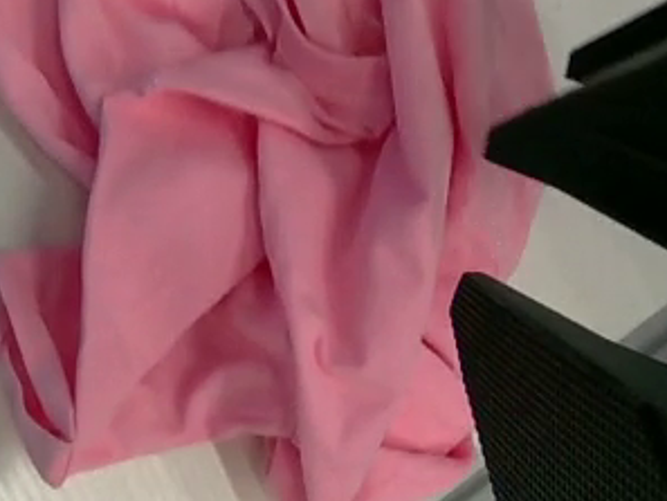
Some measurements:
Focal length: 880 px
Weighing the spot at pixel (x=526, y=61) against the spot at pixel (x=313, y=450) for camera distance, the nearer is the spot at pixel (x=313, y=450).
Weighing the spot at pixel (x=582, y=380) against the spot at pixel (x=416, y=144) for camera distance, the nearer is the spot at pixel (x=582, y=380).
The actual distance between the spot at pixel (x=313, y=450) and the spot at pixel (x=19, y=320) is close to 4.6 in.
